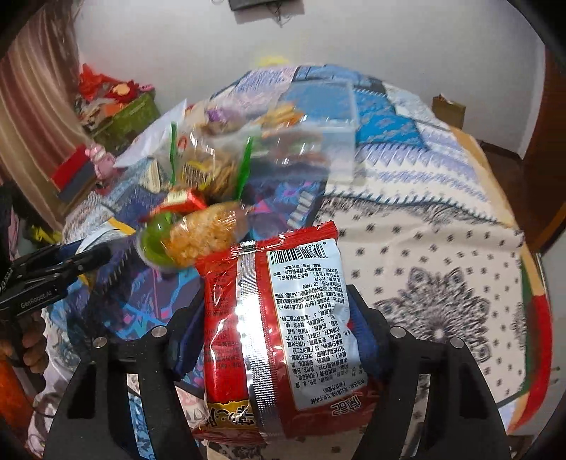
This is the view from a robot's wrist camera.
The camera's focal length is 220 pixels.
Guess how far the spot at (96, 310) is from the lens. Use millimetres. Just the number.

171

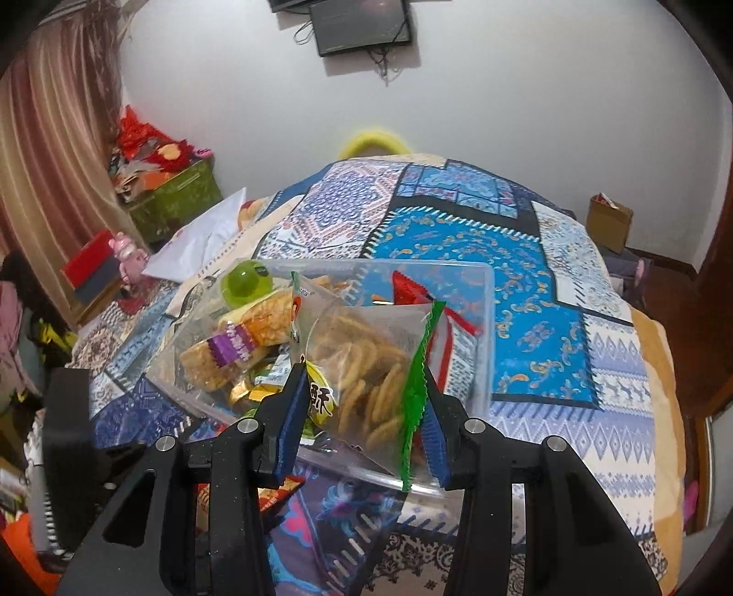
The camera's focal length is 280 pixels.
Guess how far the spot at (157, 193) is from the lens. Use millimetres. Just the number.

1086

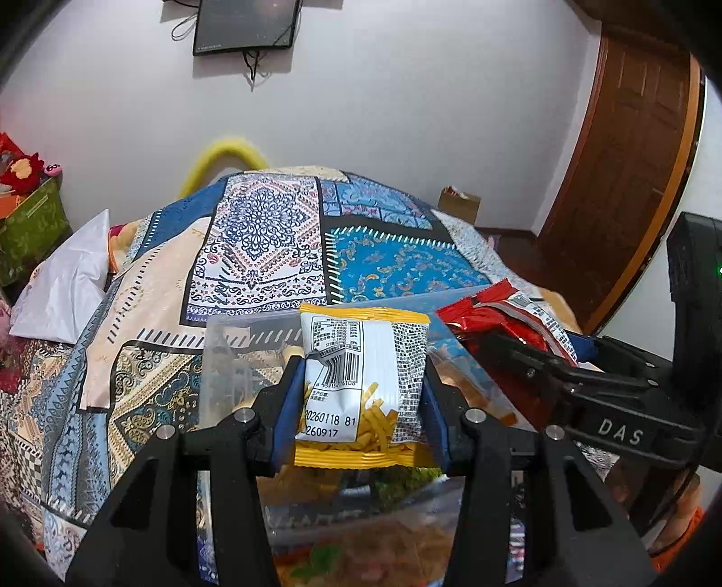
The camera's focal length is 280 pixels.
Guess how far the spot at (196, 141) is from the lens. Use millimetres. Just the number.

899

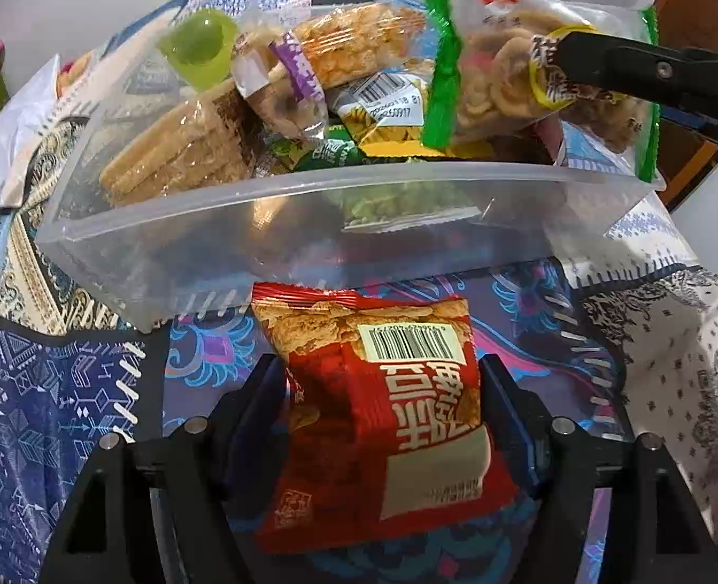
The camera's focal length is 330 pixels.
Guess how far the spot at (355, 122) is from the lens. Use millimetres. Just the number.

111

